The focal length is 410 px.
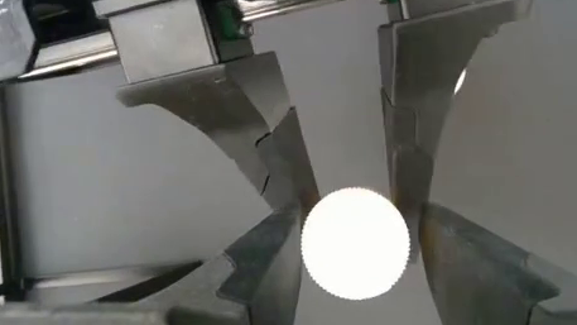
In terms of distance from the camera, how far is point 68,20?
108 millimetres

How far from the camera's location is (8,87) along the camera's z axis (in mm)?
434

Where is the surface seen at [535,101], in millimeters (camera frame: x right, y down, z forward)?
(166, -41, 259)

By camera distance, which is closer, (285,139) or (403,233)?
(403,233)

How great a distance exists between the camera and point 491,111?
0.884ft

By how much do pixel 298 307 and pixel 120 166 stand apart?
0.20 m

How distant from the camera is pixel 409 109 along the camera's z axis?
9.5 cm

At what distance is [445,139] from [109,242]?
304mm

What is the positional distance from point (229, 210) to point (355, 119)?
12.7cm

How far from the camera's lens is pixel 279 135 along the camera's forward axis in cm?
10.8

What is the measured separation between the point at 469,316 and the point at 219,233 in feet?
0.93

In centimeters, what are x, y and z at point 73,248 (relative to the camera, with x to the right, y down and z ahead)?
(-19.9, 8.0, 39.9)

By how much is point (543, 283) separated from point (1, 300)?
0.47 metres

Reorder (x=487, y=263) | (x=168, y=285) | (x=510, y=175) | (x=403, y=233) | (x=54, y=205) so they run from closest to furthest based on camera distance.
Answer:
(x=487, y=263)
(x=403, y=233)
(x=510, y=175)
(x=168, y=285)
(x=54, y=205)

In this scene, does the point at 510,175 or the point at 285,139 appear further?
the point at 510,175

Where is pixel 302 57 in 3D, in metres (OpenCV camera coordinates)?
(0.012, -0.083, 0.322)

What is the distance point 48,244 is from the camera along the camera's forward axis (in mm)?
410

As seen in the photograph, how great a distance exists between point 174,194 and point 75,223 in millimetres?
113

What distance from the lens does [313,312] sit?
12.27 inches

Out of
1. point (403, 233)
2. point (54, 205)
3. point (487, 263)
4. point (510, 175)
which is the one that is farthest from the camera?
point (54, 205)

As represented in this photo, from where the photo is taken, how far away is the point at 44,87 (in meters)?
0.42

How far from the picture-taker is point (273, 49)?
331mm

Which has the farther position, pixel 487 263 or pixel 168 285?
pixel 168 285
